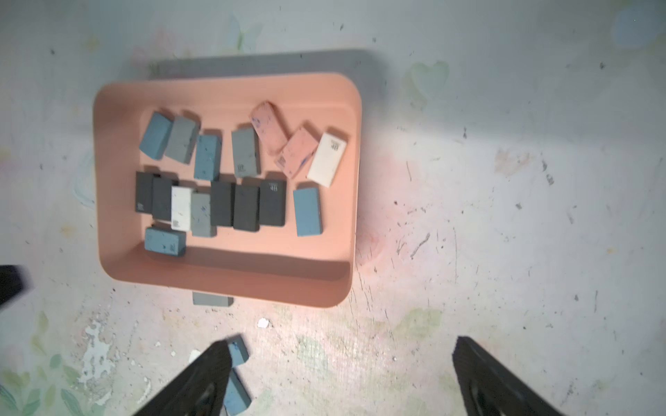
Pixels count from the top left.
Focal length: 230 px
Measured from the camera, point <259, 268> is 260 millimeters away.
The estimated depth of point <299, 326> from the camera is 257 millimeters.
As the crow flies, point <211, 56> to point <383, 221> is 250 millimeters.
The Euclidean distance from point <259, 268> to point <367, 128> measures 180 millimeters.
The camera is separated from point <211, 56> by 256 millimeters.
